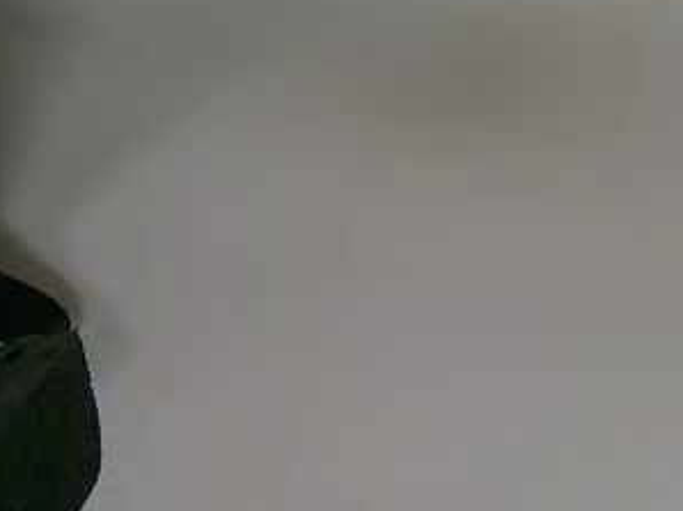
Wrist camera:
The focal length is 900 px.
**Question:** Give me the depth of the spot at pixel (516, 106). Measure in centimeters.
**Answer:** 35.6

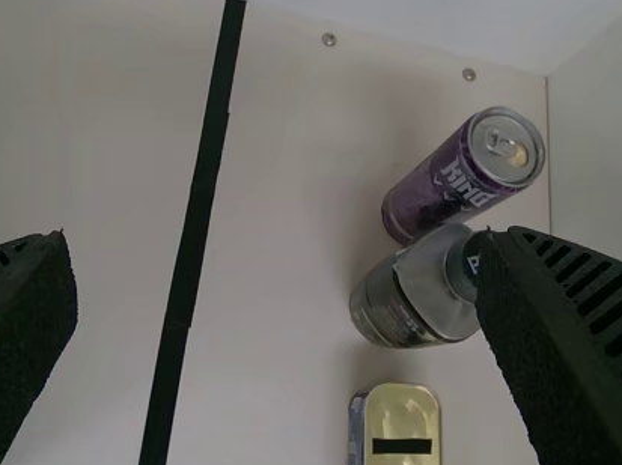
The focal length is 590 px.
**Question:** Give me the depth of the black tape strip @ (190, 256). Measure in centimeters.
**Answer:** 45.2

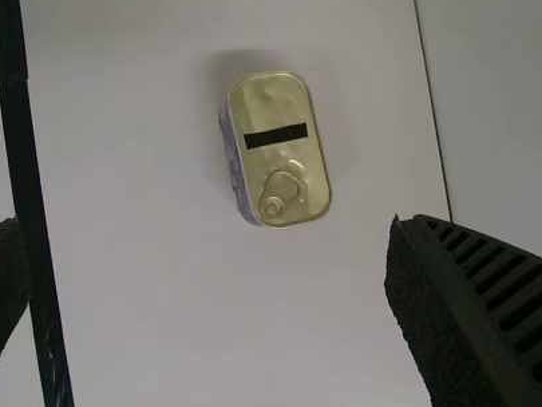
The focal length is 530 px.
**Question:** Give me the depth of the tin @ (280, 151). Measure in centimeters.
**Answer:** 34.2

